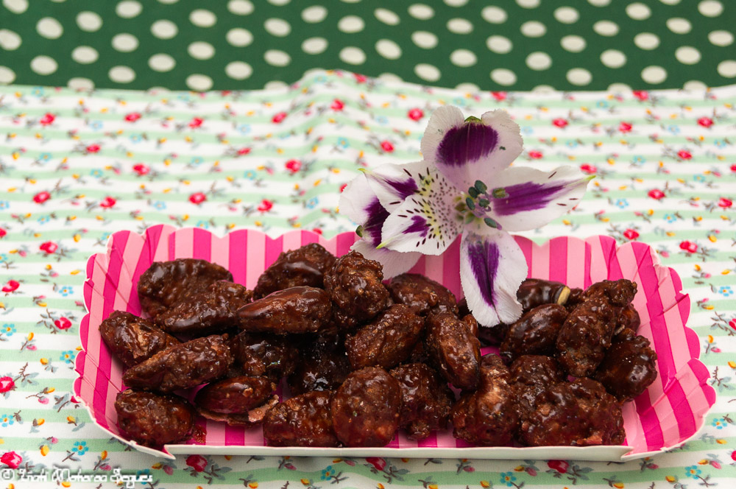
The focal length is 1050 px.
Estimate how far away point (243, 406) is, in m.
0.252
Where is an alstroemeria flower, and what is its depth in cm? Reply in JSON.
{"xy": [461, 208], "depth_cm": 28.4}
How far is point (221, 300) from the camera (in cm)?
26.9
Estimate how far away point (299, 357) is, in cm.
26.6
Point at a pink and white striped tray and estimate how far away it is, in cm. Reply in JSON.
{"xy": [547, 261], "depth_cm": 29.6}
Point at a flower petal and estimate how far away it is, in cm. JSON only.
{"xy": [535, 196], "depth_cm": 27.9}
